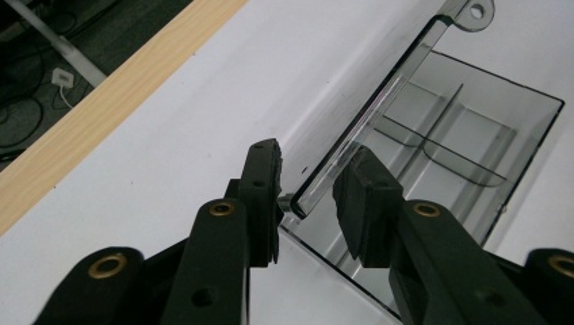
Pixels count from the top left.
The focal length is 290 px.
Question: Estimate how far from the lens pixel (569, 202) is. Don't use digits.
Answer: eight inches

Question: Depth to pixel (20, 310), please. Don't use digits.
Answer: ten inches

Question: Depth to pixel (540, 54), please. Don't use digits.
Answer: ten inches

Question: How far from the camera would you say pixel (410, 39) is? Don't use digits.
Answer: twelve inches

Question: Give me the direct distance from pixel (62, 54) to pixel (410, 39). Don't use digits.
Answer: fifty-nine inches

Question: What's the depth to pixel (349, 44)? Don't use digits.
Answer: twelve inches

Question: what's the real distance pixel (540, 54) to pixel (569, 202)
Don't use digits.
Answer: six inches

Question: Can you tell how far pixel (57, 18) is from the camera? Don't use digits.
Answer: fifty-seven inches

